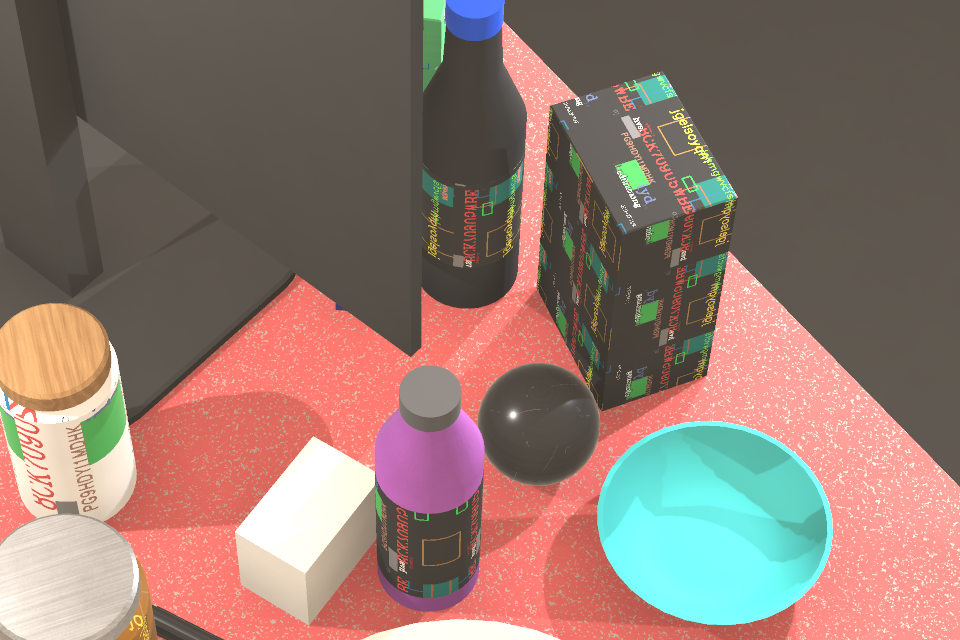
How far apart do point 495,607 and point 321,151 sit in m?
0.29

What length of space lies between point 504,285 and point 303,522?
219 mm

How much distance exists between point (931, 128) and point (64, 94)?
157.3cm

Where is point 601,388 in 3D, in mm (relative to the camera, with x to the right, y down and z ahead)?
(67, 38, 1363)

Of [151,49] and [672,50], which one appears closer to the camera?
[151,49]

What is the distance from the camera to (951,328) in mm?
2527

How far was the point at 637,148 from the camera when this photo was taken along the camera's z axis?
1275 millimetres

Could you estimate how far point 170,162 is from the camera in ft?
4.14

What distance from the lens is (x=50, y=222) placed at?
1351 mm

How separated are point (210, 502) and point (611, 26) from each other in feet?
4.95

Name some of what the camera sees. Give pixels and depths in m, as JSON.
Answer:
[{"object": "jar", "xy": [65, 413], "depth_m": 1.235}, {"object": "block", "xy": [308, 531], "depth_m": 1.265}]

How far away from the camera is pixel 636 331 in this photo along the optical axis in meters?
1.32

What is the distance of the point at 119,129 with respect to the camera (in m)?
1.28

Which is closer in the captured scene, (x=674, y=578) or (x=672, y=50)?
(x=674, y=578)

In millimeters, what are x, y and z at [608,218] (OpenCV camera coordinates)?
(66, -52, 1256)

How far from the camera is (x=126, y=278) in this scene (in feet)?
4.63

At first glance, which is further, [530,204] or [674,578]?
[530,204]

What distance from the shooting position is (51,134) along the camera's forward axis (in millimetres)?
1291
